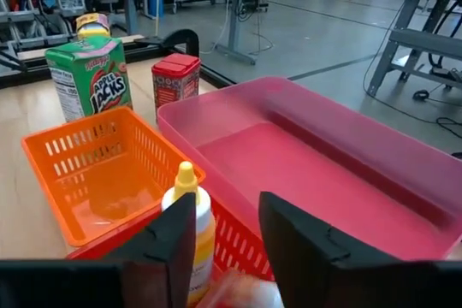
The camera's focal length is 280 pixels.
As seen in the photo, from the orange bin at <104, 161> the gripper is off to the right.
the orange bin at <104, 161> is the destination; in depth from the camera, the small bottle at <186, 184> goes farther
Moving the orange bin at <104, 161> over to the small bottle at <186, 184> requires a horizontal shift in the frame to the right.
